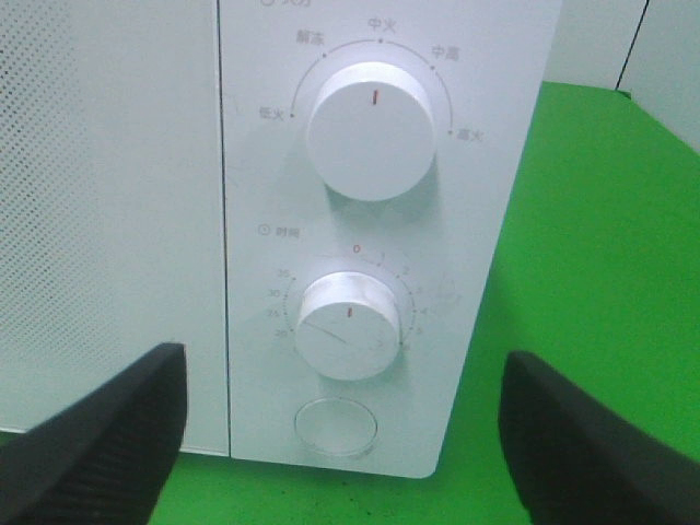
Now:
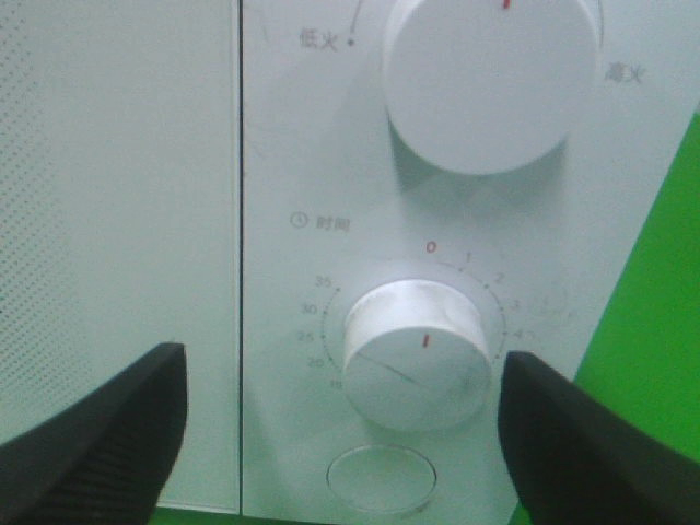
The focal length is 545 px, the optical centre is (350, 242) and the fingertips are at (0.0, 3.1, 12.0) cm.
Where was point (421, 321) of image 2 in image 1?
[346, 298]
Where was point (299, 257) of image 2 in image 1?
[265, 256]
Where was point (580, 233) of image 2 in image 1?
[457, 240]
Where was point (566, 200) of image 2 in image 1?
[443, 217]
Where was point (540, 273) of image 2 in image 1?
[434, 268]
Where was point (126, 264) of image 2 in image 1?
[145, 264]
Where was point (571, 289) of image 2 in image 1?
[457, 279]
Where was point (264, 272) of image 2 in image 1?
[241, 267]
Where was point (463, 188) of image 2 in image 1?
[373, 208]
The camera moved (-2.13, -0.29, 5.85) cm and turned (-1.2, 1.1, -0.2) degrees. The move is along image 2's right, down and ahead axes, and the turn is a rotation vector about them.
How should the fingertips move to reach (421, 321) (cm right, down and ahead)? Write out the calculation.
In image 1: (346, 298)
Lens distortion: small
With the camera's turn undone = (346, 298) rotated by (1.2, -1.1, 0.2) degrees = (335, 286)
Disparity in x = 335 − 421 = -86 px
Pixels from centre = 335 − 350 = -15 px
Depth = (focal length × move right − pixels from centre × move ahead) ÷ disparity = (545 × (-2.13) − (-15) × 5.85) ÷ (-86) = (-1160.85 − (-87.75)) ÷ (-86) = -1073.1 ÷ (-86) = 12.5 cm
Right of the camera = (x − centre x) × depth ÷ focal length = (421 − 350) × 12.5 ÷ 545 = 1.6 cm
Down from the camera = (y − centre y) × depth ÷ focal length = (321 − 242) × 12.5 ÷ 545 = 1.8 cm
From the fingertips = (right, down, depth) − fingertips = (1.6, 1.8, 12.5) − (0.0, 3.1, 12.0) = (1.6, -1.3, 0.5) cm
Between the fingers? maybe
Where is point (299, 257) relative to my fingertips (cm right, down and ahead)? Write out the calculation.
In image 1: (265, 256)
Lens distortion: small
With the camera's turn undone = (265, 256) rotated by (1.2, -1.1, 0.2) degrees = (254, 244)
Disparity in x = 254 − 299 = -45 px
Pixels from centre = 254 − 350 = -96 px
Depth = (focal length × move right − pixels from centre × move ahead) ÷ disparity = (545 × (-2.13) − (-96) × 5.85) ÷ (-45) = (-1160.85 − (-561.6)) ÷ (-45) = -599.25 ÷ (-45) = 13.3 cm
Right of the camera = (x − centre x) × depth ÷ focal length = (299 − 350) × 13.3 ÷ 545 = -1.2 cm
Down from the camera = (y − centre y) × depth ÷ focal length = (257 − 242) × 13.3 ÷ 545 = 0.4 cm
From the fingertips = (right, down, depth) − fingertips = (-1.2, 0.4, 13.3) − (0.0, 3.1, 12.0) = (-1.2, -2.7, 1.3) cm
Between the fingers? no
